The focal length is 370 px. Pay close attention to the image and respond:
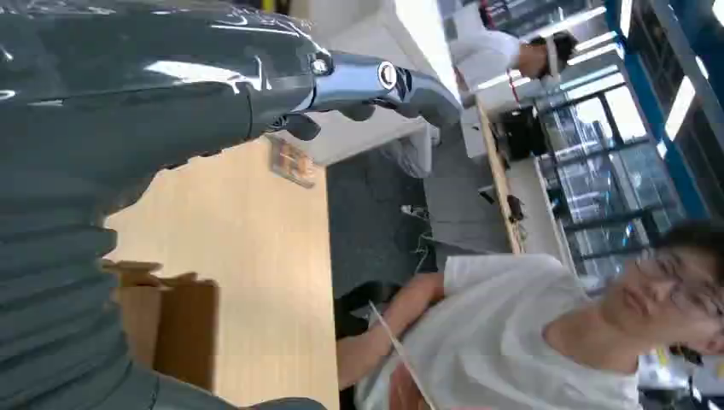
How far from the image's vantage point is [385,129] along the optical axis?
555 mm

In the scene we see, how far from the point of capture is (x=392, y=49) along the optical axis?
16.45 inches

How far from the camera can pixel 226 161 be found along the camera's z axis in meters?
0.472

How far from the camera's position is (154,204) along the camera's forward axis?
1.200 feet
